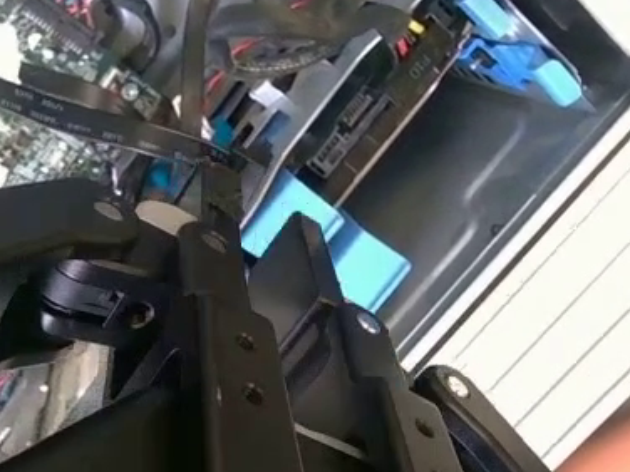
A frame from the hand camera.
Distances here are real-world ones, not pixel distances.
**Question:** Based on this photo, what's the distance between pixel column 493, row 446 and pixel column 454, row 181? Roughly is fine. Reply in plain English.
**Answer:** That's roughly 158 millimeters.

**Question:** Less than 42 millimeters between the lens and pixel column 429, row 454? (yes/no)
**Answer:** No.

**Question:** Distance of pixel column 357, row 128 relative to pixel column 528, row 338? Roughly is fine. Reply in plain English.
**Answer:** That's roughly 299 millimeters.

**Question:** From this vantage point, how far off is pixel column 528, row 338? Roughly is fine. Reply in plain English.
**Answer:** Estimated at 452 millimeters.

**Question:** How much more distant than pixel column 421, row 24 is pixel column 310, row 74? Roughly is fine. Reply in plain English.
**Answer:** by 35 millimeters

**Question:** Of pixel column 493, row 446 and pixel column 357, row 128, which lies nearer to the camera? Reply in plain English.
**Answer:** Pretty sure it's pixel column 493, row 446.

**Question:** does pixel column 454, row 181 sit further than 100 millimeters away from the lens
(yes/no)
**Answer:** Yes.

